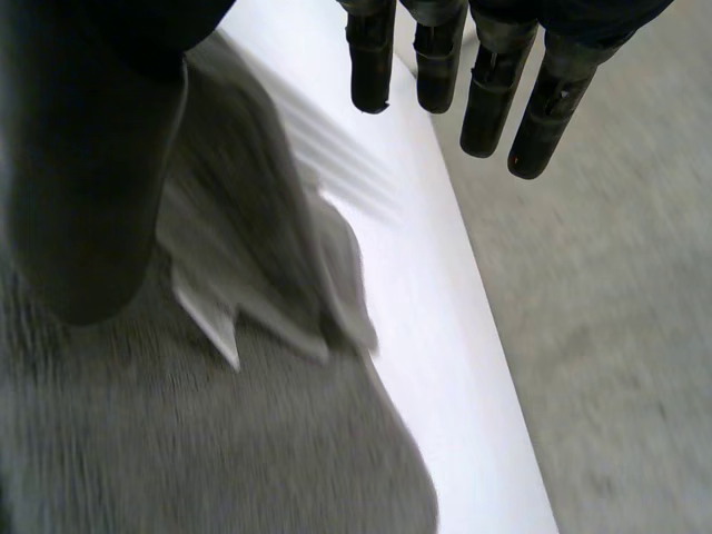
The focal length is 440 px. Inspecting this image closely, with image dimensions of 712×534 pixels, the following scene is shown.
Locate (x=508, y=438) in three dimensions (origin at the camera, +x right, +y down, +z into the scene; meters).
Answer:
(0.196, 0.220, 0.545)

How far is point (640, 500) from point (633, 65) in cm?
61.0

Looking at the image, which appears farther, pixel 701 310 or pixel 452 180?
pixel 452 180

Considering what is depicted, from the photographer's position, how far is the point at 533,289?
66.9 cm

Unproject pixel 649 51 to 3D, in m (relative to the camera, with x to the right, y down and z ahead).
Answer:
(0.445, -0.317, 0.651)

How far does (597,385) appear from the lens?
58.8 cm

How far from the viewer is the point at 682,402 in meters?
0.53

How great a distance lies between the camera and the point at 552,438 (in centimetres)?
60.6

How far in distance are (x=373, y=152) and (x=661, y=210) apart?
1.334ft

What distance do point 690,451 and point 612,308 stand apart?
0.19 meters

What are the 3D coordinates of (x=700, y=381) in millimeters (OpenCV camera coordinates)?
(422, 143, 526)

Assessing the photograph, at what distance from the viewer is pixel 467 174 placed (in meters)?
0.78

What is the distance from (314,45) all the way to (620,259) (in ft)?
1.63

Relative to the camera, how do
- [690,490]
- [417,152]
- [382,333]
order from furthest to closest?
1. [417,152]
2. [690,490]
3. [382,333]

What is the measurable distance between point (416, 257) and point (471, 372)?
152 mm

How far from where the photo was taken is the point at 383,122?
606 millimetres

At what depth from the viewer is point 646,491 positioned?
53.2cm

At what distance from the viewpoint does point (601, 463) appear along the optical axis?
0.57m

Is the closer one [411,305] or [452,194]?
[411,305]

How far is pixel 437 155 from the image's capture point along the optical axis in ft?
2.61

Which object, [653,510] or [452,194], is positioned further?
[452,194]

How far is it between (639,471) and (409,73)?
74.4 centimetres

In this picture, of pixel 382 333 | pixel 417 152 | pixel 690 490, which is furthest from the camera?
pixel 417 152
